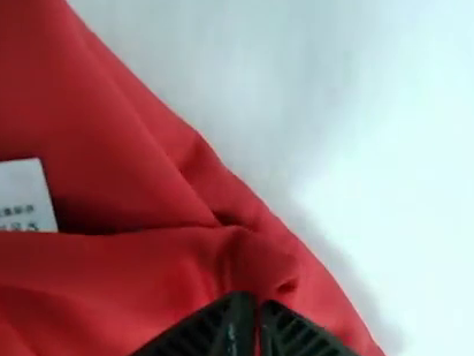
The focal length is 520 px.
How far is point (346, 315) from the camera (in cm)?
15.3
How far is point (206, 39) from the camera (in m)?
0.130
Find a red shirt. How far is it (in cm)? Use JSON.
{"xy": [73, 280], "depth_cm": 13.2}
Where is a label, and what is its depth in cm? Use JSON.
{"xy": [13, 196], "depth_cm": 12.8}
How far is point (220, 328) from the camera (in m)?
0.117
